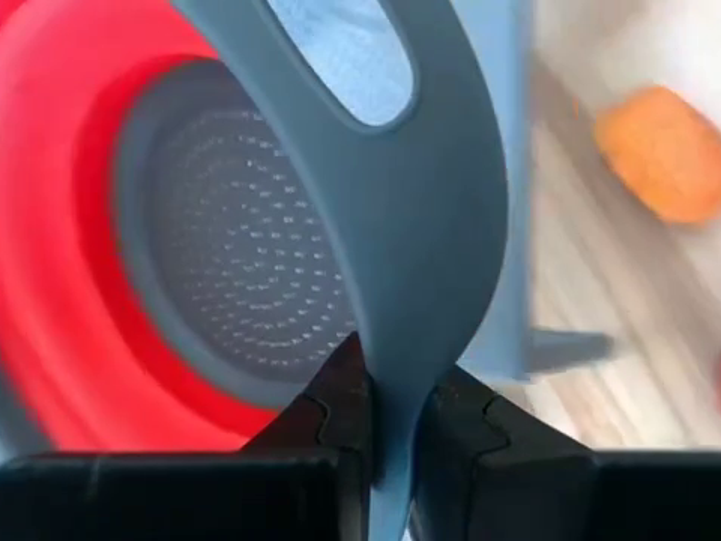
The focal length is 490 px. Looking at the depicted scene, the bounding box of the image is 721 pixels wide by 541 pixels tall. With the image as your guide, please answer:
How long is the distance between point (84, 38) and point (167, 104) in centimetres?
2.8

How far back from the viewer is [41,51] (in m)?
0.142

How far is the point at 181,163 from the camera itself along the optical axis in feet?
0.531

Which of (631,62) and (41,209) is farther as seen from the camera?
(631,62)

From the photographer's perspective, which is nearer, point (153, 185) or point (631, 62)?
point (153, 185)

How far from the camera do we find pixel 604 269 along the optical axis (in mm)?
346

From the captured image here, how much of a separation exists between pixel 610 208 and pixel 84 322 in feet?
1.084

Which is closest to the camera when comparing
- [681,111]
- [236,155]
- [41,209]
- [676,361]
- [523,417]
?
[523,417]

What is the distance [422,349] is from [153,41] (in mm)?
119

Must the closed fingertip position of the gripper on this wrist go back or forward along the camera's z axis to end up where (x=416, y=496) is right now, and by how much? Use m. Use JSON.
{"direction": "back", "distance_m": 0.024}

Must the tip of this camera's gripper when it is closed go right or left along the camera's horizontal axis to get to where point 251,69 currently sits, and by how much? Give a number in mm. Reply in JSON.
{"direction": "left", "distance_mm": 21}

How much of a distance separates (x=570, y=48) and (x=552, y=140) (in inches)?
2.67

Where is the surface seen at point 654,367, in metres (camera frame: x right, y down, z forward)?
(0.192, 0.064, 0.323)

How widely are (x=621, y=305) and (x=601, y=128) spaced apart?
4.72 inches

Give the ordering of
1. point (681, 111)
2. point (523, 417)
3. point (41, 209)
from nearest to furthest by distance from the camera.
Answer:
point (523, 417) < point (41, 209) < point (681, 111)

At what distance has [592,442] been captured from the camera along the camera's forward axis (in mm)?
347

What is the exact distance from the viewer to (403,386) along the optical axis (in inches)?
3.10

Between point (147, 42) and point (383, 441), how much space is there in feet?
0.418

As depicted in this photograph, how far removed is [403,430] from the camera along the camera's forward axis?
0.265 feet

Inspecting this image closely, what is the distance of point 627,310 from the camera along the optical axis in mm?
335

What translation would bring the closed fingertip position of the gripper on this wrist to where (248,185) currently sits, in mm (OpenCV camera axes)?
(-41, -47, 41)

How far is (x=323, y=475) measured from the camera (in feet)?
0.113

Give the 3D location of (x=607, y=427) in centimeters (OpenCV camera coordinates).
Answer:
(17.1, 10.9, 34.0)

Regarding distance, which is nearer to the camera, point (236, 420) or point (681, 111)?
point (236, 420)

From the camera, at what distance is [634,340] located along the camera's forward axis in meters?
0.332

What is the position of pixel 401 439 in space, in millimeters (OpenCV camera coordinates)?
(7, 28, 82)

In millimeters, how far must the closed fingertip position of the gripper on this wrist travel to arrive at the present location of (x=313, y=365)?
48
